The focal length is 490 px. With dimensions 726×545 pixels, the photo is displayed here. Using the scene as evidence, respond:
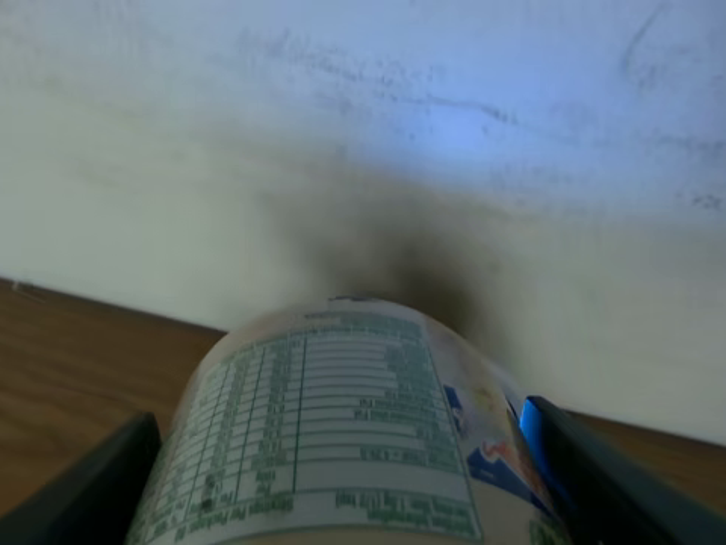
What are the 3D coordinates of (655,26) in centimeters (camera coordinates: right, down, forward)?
(6.6, -5.6, 11.4)

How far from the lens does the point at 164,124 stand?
0.500 feet

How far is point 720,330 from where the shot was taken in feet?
0.612

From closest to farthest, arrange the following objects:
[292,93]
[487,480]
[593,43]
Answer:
1. [487,480]
2. [593,43]
3. [292,93]

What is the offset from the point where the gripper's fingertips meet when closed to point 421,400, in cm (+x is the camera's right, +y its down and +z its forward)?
(1.5, -1.6, -2.2)

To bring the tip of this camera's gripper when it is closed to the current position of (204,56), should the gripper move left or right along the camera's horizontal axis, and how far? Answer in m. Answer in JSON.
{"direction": "left", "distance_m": 0.038}

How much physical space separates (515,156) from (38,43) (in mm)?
144

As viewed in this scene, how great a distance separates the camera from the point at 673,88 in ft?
0.407

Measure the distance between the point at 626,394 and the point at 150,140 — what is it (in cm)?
22.5

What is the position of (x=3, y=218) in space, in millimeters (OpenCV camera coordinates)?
(-154, -23, 199)

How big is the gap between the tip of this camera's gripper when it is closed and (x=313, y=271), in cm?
10.7

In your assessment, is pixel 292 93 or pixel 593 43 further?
pixel 292 93

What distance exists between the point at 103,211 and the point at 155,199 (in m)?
0.027

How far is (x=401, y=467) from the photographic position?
0.061 meters

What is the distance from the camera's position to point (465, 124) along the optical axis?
0.141m

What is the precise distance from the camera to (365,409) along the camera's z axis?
2.70 inches

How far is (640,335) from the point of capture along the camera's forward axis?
0.196 meters

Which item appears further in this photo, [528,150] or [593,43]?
[528,150]

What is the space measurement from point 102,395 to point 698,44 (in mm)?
235

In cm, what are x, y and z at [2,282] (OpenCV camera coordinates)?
(-17.9, 0.5, 23.1)

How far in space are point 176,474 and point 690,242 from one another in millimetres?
162

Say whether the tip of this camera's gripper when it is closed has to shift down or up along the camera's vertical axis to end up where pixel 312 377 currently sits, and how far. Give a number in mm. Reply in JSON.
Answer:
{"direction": "up", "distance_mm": 19}

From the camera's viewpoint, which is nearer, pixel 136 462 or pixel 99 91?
pixel 136 462

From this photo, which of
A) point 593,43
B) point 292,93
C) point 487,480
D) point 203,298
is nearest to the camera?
point 487,480

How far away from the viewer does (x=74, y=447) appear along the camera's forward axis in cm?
19.0

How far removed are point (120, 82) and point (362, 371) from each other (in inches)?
4.87

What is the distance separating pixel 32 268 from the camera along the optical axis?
0.223m
